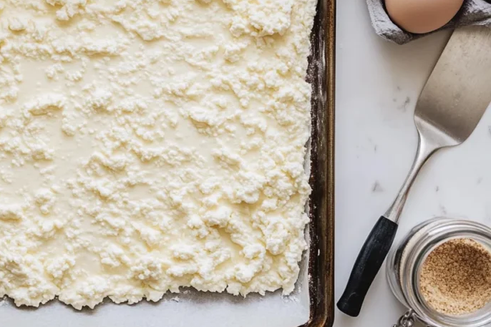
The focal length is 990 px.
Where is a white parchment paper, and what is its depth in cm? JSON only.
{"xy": [55, 315], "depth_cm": 66.0}
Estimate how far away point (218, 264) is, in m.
0.656
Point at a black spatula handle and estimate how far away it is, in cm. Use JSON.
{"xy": [367, 265], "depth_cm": 65.3}
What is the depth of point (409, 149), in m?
0.678
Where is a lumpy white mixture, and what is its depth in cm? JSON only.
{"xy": [113, 128], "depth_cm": 65.7}
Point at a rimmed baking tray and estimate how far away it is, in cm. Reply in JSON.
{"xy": [318, 149], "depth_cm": 65.8}
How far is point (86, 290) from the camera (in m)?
0.653
